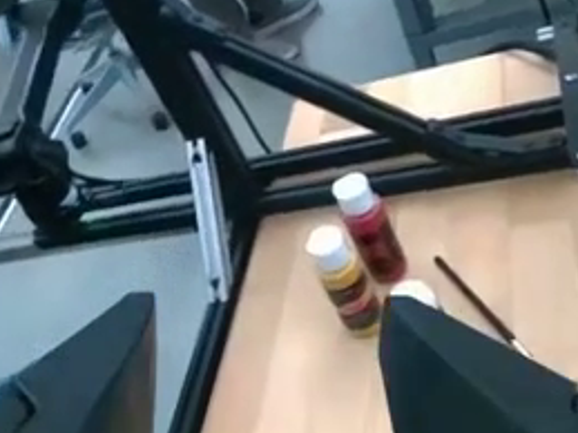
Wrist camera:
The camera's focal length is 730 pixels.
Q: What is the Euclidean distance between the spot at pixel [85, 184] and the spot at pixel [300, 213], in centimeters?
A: 28.6 centimeters.
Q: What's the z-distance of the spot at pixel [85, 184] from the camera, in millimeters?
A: 846 millimeters.
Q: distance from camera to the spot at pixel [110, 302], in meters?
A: 2.084 meters.
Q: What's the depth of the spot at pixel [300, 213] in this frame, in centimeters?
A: 71.8 centimeters.
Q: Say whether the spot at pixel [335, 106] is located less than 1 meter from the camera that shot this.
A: Yes.
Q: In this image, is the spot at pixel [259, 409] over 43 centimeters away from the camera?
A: Yes.
